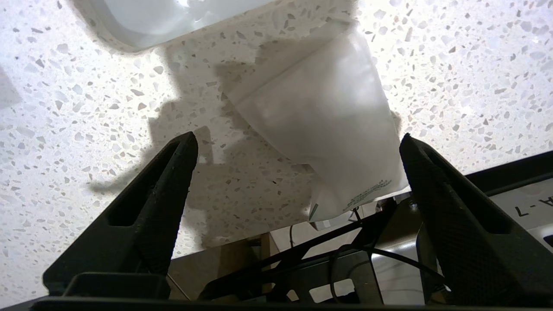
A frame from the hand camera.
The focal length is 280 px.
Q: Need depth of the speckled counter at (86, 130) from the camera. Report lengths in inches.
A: ~5.6 in
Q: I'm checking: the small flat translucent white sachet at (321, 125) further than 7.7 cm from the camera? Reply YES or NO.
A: YES
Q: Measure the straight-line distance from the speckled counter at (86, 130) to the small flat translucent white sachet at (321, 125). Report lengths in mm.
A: ~119 mm
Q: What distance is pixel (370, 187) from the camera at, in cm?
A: ~13.5 cm
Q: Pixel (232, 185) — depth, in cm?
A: ~16.6 cm
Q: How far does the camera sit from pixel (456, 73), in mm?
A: ~139 mm
